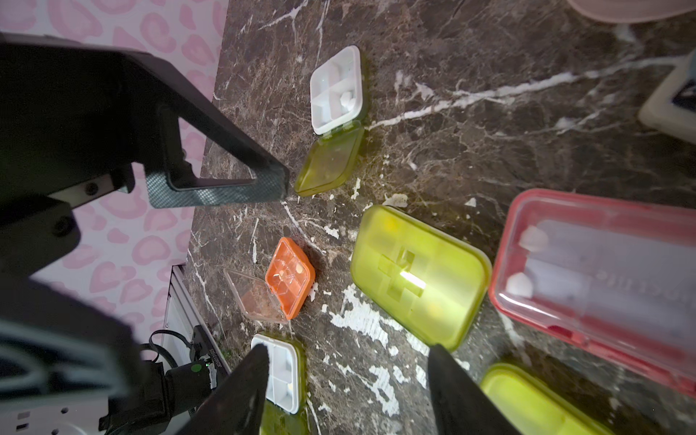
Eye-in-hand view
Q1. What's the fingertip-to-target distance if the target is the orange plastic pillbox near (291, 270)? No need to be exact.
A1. 19 centimeters

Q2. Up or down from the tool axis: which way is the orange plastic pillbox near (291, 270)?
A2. down

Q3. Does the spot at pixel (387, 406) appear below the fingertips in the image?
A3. yes

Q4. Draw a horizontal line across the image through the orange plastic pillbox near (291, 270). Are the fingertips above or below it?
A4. below

